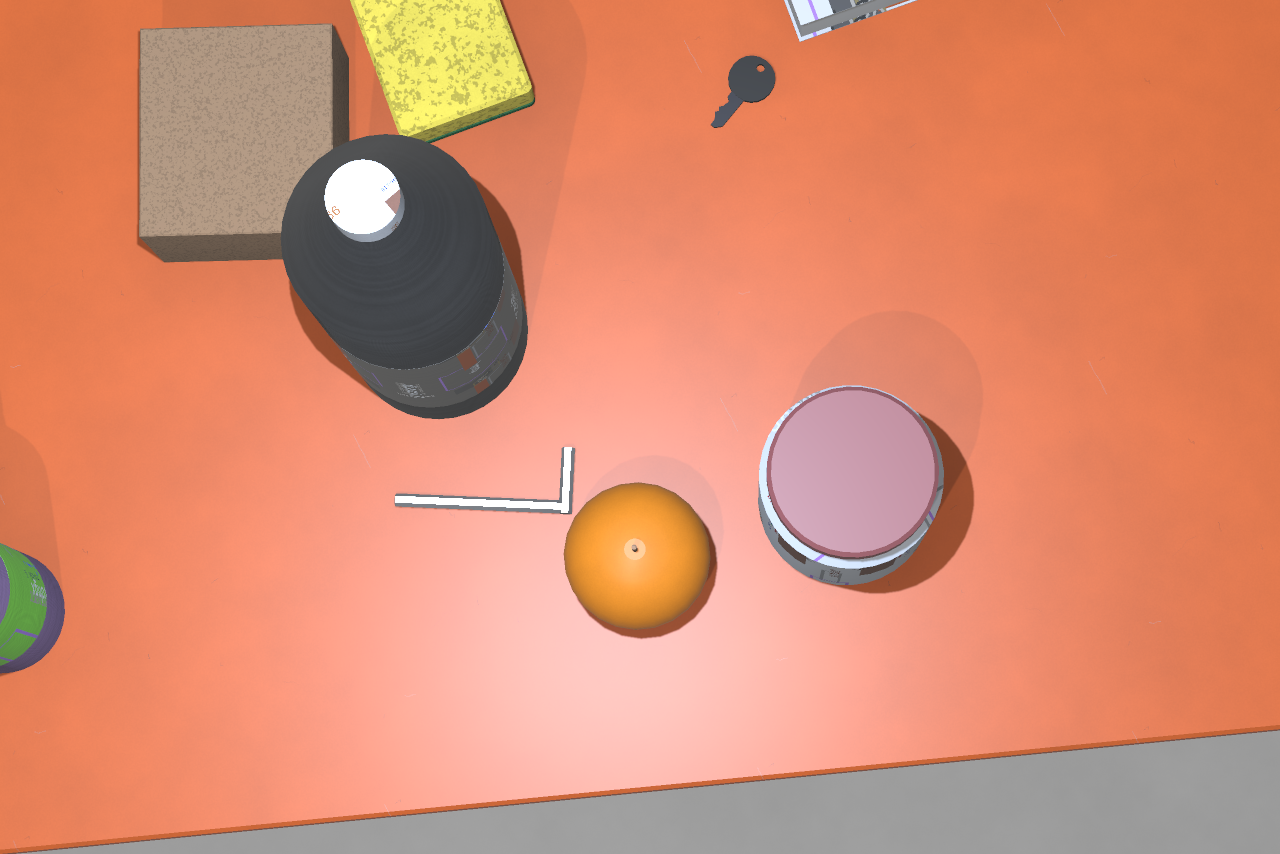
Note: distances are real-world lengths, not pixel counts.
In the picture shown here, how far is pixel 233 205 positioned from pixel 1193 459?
18.87 inches

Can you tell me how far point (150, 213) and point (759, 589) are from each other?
344 millimetres

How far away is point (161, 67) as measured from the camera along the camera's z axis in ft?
4.878

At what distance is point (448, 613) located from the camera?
151.1 cm

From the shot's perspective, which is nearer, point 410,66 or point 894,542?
point 894,542

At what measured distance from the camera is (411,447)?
1523mm

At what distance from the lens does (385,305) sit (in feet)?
4.186

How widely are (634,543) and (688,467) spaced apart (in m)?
0.082

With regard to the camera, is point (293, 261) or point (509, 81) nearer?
point (293, 261)

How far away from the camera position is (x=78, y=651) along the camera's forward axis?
1.515 m

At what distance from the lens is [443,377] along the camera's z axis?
1.408 meters

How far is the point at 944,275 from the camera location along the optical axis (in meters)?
1.526

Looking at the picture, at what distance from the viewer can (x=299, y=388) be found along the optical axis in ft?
5.017

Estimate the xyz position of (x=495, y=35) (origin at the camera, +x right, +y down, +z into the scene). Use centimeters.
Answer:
(-7.1, -19.2, 151.9)

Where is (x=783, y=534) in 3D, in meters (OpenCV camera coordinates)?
(0.066, 0.049, 1.419)

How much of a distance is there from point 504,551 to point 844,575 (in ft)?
0.570
